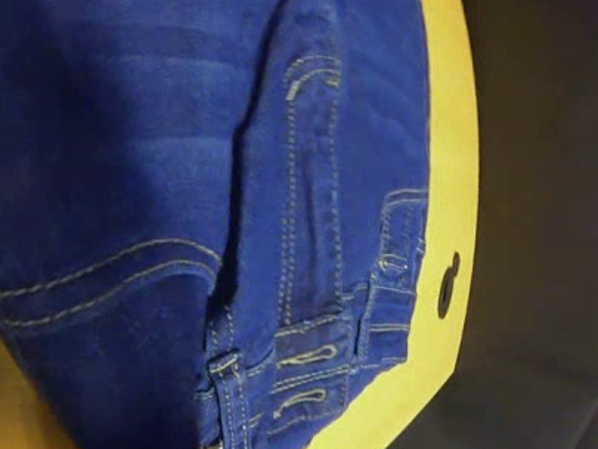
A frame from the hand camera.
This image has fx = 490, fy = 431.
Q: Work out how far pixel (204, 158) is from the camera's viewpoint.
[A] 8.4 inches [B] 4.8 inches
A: B
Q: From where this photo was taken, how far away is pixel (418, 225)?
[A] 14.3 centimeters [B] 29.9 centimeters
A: B
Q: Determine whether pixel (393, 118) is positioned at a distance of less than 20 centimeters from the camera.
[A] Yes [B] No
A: B
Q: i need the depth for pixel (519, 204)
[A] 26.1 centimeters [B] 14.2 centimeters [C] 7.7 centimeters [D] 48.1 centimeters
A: D
